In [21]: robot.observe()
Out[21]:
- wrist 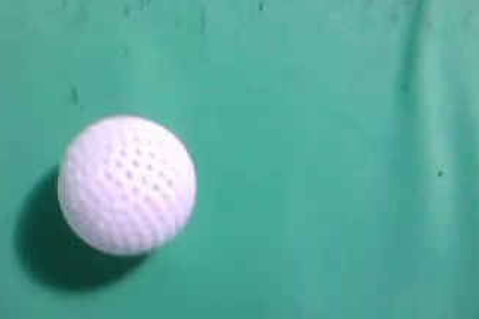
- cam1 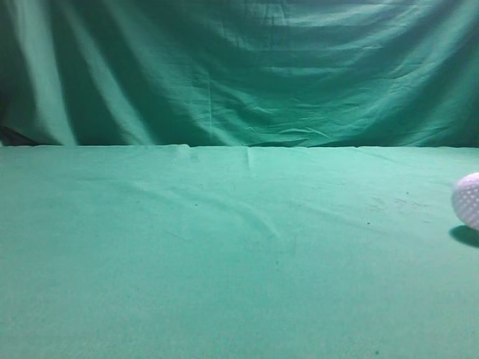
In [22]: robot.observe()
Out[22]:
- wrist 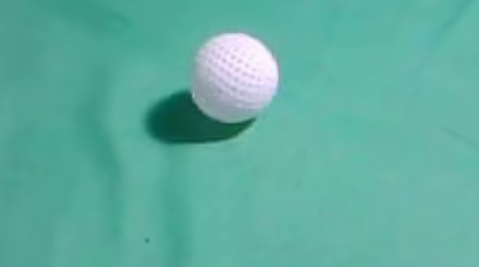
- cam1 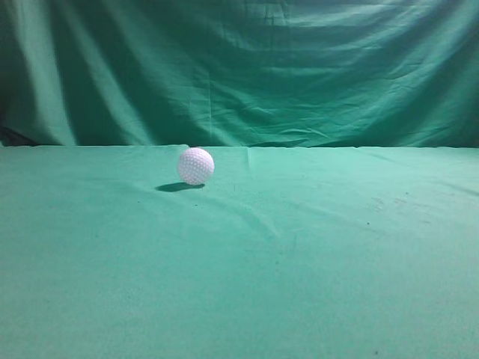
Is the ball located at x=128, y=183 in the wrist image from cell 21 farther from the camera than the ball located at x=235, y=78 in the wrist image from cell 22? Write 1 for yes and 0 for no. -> 0
